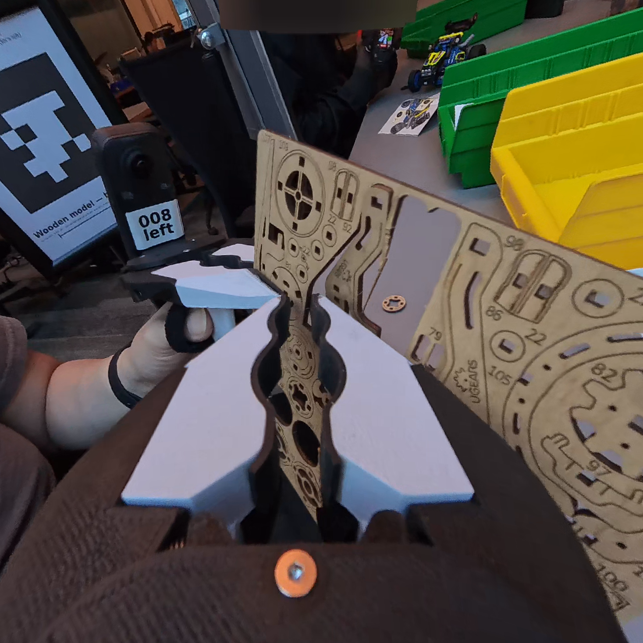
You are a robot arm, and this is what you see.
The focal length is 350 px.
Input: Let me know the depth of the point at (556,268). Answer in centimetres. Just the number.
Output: 8.2
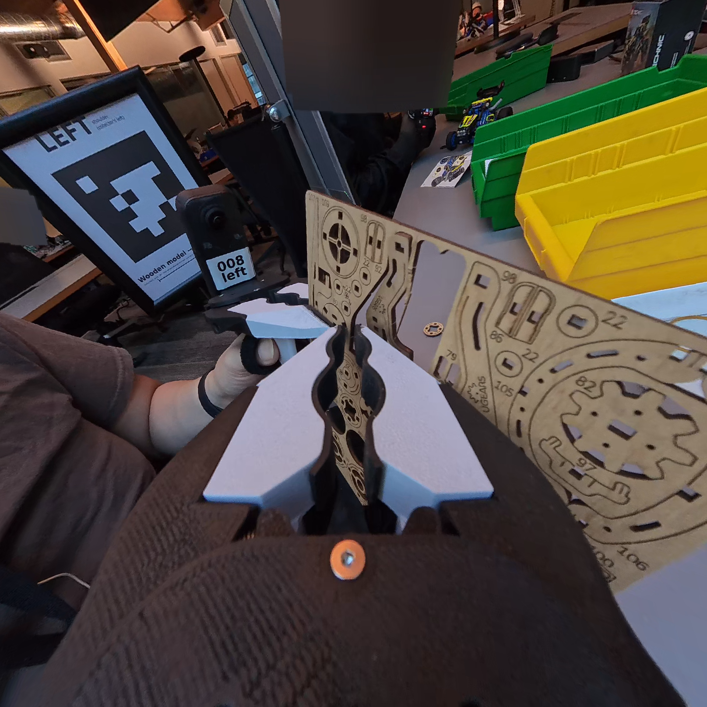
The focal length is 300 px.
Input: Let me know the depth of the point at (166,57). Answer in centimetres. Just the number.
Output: 488.7
